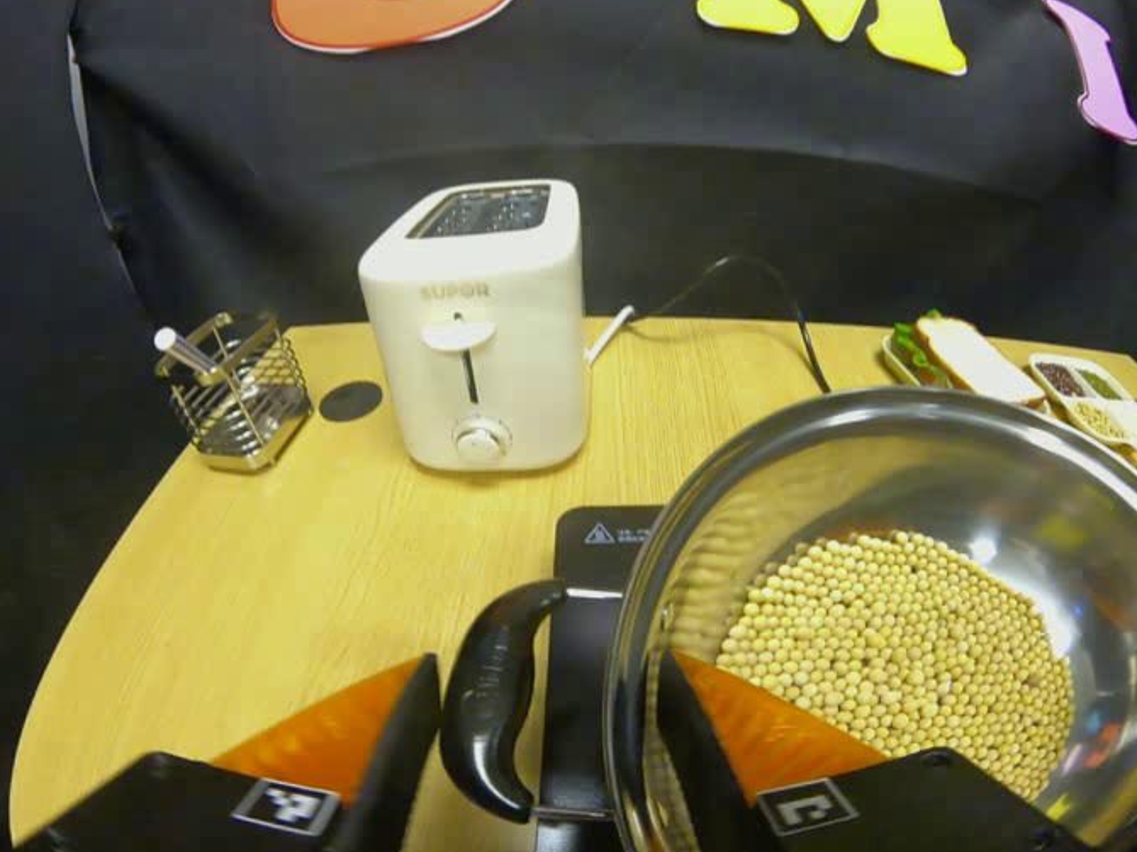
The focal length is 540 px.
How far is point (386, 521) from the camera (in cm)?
30.4
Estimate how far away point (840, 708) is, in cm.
14.8
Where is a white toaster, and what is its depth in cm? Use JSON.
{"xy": [472, 270], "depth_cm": 24.4}
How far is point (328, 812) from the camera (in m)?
0.060
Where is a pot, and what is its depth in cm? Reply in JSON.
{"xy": [947, 465], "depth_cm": 18.9}
